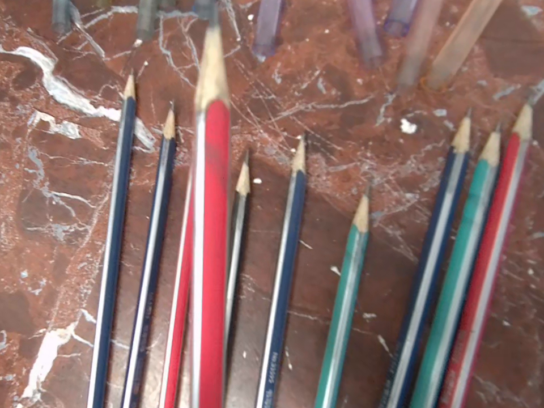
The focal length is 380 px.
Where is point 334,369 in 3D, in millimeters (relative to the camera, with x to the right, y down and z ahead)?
(23, 60, 154)

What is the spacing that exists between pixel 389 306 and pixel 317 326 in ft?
0.094

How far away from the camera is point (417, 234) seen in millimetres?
164

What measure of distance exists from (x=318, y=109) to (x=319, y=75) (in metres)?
0.015

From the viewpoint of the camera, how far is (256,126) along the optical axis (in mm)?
179

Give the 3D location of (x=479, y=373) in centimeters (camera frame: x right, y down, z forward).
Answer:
(7.3, 5.7, 15.3)

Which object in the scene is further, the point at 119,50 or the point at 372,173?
the point at 119,50

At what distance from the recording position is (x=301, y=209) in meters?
0.167

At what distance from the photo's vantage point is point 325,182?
171 mm

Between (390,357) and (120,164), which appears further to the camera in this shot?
(120,164)

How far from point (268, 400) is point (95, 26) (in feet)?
0.652

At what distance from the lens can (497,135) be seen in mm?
162

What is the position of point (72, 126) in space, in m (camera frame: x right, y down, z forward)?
(-0.109, -0.040, 0.194)

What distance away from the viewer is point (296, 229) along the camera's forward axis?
0.541 feet

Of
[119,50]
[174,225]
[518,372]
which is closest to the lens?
[518,372]

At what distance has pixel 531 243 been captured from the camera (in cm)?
15.9

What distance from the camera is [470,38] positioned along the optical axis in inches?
6.73

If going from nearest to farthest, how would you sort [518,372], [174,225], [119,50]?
[518,372] → [174,225] → [119,50]

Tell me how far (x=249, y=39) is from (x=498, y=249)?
13.2 cm

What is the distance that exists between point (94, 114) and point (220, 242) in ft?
0.504

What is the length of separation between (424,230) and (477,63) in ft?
0.218

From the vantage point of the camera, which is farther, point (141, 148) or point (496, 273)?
point (141, 148)

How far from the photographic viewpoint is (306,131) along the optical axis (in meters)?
0.176
